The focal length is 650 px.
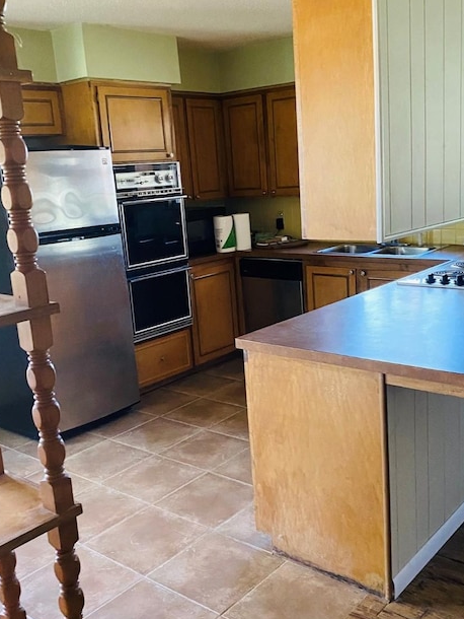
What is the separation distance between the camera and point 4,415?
162 inches

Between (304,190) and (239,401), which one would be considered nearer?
(304,190)

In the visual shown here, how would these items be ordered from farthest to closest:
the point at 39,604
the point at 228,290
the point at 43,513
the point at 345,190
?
the point at 228,290, the point at 39,604, the point at 345,190, the point at 43,513

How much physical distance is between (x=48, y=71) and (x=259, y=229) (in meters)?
2.17

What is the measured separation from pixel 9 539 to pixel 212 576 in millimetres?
1351

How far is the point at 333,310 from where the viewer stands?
276 cm

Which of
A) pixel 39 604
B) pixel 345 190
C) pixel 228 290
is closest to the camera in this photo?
pixel 345 190

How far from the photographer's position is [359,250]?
491 cm

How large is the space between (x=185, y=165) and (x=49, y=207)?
5.39ft

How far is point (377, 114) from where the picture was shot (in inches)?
75.0

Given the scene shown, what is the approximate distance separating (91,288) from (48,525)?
8.82 feet

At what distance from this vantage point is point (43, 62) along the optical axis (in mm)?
4215

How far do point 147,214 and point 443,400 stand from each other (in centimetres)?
256

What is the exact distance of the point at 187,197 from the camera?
4.93 metres

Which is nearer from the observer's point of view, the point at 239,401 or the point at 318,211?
the point at 318,211

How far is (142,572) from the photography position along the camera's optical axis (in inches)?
101

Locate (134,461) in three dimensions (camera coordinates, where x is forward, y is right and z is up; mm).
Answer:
(3570, -529, -823)

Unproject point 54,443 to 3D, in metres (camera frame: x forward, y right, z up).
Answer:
(1.40, -0.37, -0.28)

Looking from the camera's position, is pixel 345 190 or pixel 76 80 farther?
pixel 76 80

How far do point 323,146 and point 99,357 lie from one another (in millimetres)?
2409

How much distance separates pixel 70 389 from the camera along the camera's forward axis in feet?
12.8

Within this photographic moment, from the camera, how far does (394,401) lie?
2.16 m

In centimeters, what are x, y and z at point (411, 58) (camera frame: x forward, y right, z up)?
(202, 56, 78)
